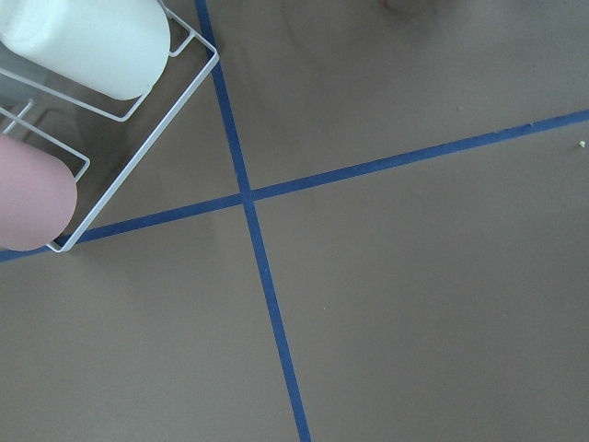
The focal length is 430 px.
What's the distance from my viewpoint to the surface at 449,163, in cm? The camera is 39.0 cm from the surface at 449,163.
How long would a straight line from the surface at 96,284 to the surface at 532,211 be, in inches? Roughly 15.9 in in a straight line.
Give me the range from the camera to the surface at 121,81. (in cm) 28.9 cm, roughly.
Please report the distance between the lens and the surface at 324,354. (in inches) 15.5 in or so.
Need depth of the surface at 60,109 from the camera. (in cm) It's about 38.5 cm away.
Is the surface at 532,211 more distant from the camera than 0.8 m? No.
